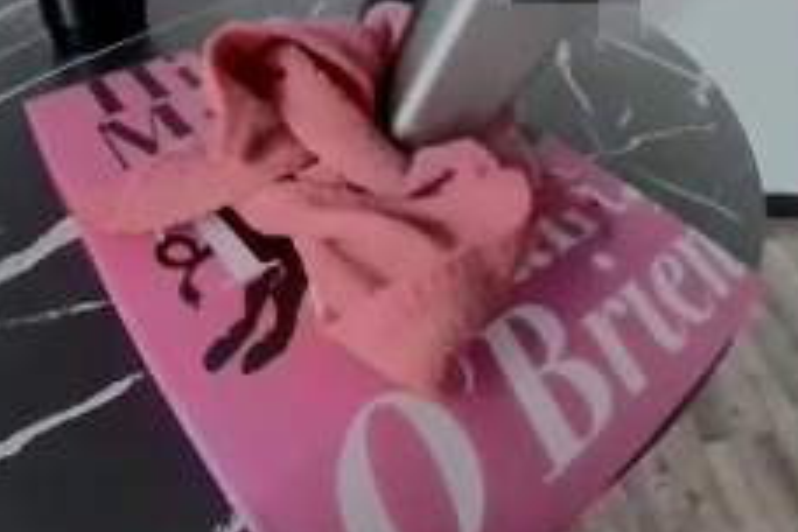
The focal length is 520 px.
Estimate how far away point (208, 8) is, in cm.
35.9
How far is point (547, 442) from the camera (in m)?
0.11
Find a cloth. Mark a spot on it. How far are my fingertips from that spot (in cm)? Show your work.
Where the fingertips would meet: at (435, 530), depth ~ 11.0 cm
Cloth: at (330, 204), depth ~ 12.7 cm
Forward = object depth - fingertip depth = 12.7 - 11.0 = 1.7 cm
Right of the fingertips ~ -2.5 cm
Down from the fingertips ~ -7.4 cm
Straight-line distance = sqrt(forward**2 + right**2 + down**2) = sqrt(1.7**2 + (-2.5)**2 + (-7.4)**2) = 8.0 cm
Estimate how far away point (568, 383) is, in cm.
12.2
